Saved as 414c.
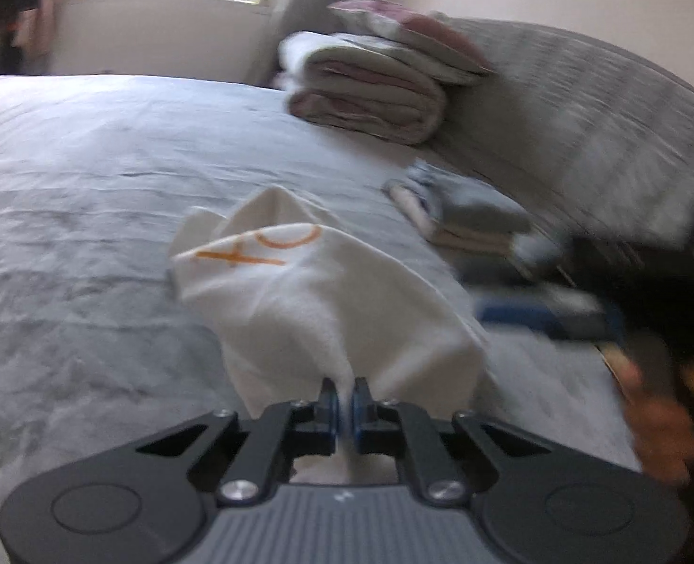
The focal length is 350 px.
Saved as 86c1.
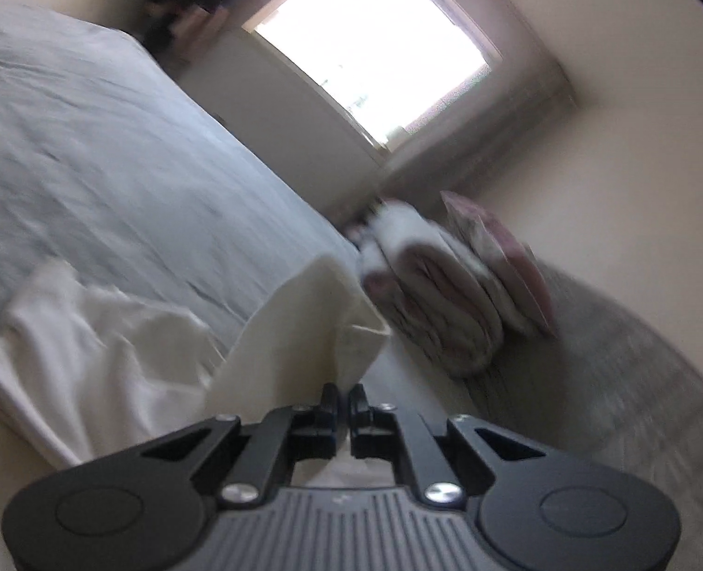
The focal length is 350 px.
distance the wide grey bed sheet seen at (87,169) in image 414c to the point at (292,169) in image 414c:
32.8 cm
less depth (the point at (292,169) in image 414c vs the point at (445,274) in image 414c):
the point at (445,274) in image 414c
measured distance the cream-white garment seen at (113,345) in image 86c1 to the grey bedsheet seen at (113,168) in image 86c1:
26.9 cm
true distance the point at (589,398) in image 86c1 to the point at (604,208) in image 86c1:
106.6 cm
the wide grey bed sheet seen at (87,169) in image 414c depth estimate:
36.7 cm
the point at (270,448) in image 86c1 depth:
7.4 cm
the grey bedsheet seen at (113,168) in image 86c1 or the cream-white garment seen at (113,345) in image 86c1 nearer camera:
the cream-white garment
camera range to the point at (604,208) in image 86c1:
134.8 cm
